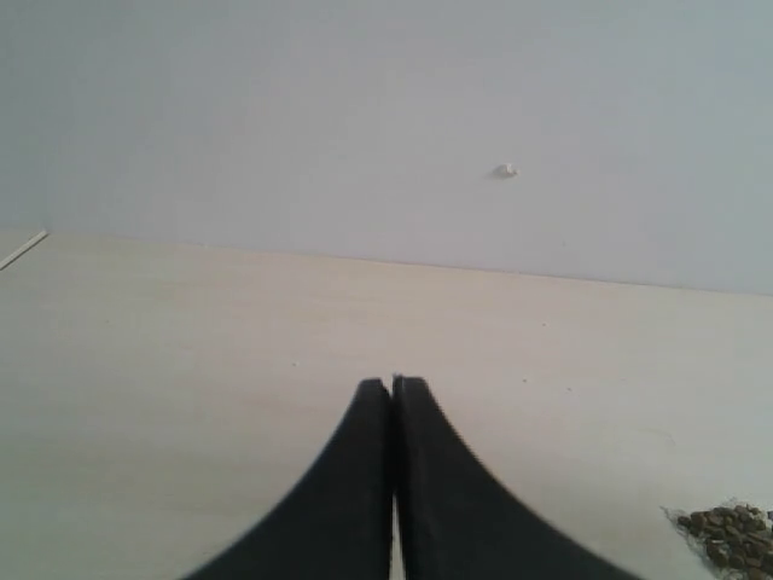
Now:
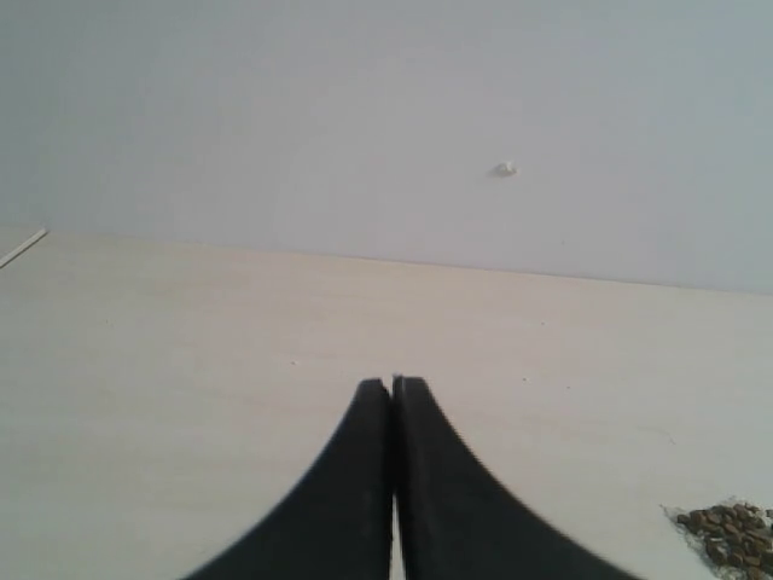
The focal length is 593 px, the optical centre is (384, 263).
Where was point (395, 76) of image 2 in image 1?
[395, 78]
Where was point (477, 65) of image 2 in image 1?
[477, 67]
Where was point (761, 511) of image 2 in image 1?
[762, 513]
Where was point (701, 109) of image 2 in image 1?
[700, 110]
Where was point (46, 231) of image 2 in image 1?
[46, 232]
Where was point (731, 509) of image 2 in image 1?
[732, 510]
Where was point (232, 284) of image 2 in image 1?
[232, 286]
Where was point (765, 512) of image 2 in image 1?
[766, 514]
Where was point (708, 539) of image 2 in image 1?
[709, 541]
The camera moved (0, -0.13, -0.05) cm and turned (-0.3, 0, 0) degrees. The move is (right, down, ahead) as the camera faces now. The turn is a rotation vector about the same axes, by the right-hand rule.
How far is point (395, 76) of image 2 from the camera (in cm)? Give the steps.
In image 1: (395, 78)
Lens distortion: small
Corrected for the turn = (395, 78) rotated by (0.3, 0, 0) degrees = (395, 75)
Disparity in y = 75 − 76 = -1 px, too small to triangulate
Depth by eye ≈ 63.2 cm
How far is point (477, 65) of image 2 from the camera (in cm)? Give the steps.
In image 1: (477, 67)
Lens distortion: small
Corrected for the turn = (477, 67) rotated by (0.3, 0, 0) degrees = (477, 64)
Disparity in y = 64 − 65 = -1 px, too small to triangulate
Depth by eye ≈ 62.5 cm
